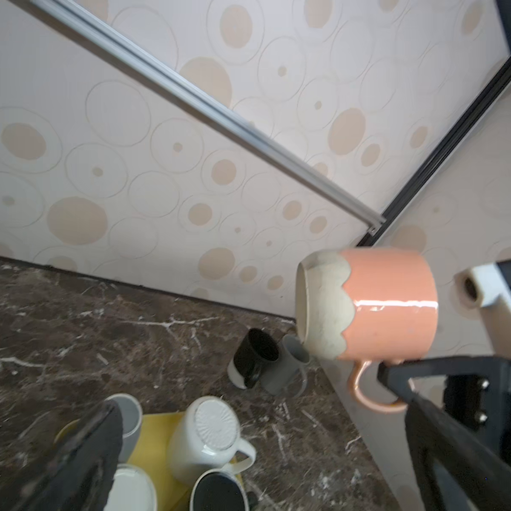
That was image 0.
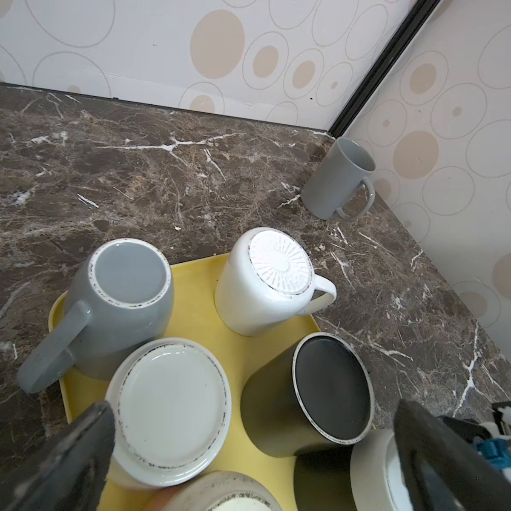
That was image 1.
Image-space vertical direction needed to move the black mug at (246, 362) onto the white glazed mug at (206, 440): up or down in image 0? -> Down.
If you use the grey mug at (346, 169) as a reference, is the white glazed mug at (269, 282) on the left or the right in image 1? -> Left.
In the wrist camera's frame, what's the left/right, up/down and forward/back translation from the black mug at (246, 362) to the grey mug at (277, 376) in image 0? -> Right by 6.8 cm; down by 4.8 cm; forward by 5.2 cm.
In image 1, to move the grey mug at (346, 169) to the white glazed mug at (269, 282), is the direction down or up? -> Down.
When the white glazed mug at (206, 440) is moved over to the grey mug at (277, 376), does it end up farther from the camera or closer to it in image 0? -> Farther.
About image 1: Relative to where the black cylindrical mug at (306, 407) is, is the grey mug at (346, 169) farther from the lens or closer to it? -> Farther.
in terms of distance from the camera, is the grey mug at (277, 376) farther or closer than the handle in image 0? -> Farther.
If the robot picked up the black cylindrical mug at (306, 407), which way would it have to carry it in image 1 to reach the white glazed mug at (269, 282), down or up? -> Up.
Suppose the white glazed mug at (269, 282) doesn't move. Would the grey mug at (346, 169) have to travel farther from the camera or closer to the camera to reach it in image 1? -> Closer.
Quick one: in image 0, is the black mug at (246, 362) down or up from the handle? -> Up.
